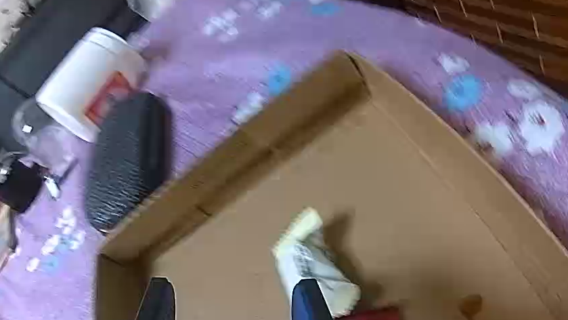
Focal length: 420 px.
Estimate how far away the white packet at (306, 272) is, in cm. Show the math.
Real size ≈ 2.8 cm
Opposite edges: (282, 287), (335, 257)
Size in pixels = sqrt((335 - 282)^2 + (287 - 257)^2) = 61 px
Depth = focal length * real size / size in pixels = 420 * 2.8 / 61 = 19.3 cm
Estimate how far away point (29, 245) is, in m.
0.44
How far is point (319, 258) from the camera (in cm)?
18.3
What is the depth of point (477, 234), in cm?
15.6
